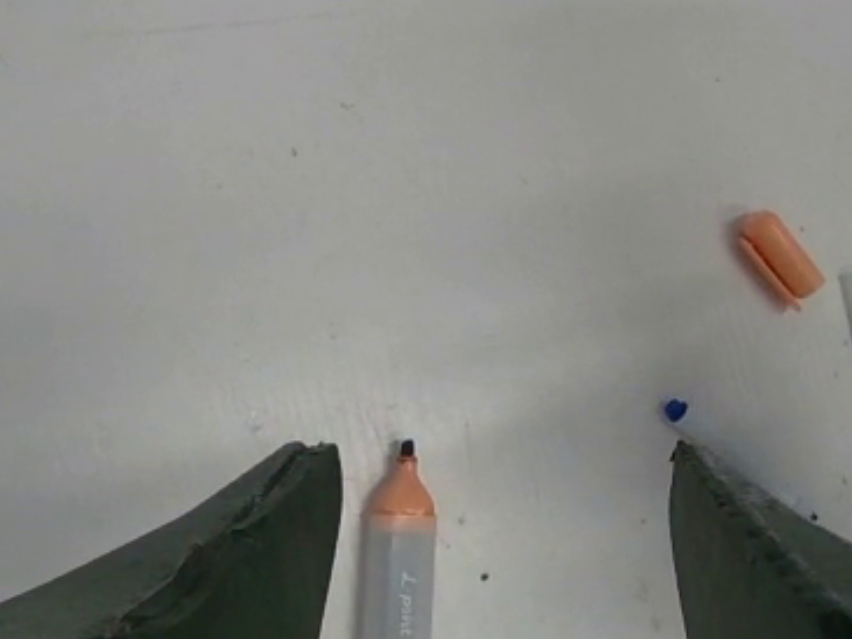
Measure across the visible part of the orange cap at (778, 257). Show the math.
Real size ≈ 4.3 cm
Edge pixels: (747, 215), (807, 295)
Apparent size = √((807 - 747)² + (295 - 215)²) = 100 px
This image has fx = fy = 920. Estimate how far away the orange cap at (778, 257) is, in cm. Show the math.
Depth = focal length × real size / apparent size = 920 × 4.3 / 100 = 39.6 cm
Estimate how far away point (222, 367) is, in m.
0.306
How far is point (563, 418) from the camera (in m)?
0.355
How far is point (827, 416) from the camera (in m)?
0.408
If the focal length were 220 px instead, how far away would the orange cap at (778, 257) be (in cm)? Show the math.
Depth = focal length × real size / apparent size = 220 × 4.3 / 100 = 9.5 cm
